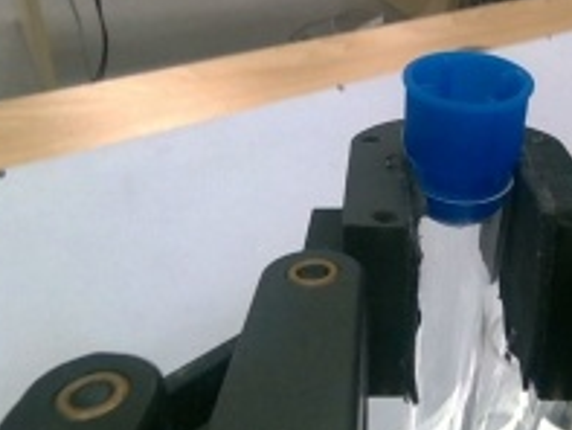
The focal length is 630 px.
- Determine whether the spot at <538, 300> is positioned at a distance of less than 0.2 m from the camera. (yes/no)
- Yes.
- Which of these is closer to the viewer: the spot at <317, 138> or the spot at <239, 236>?
- That's the spot at <239, 236>.
- distance from camera to the spot at <564, 56> (m)?
- Approximately 0.453 m.
- I'd like the distance from the camera to the spot at <219, 33>. (Unit: m)
- Close to 1.921 m.
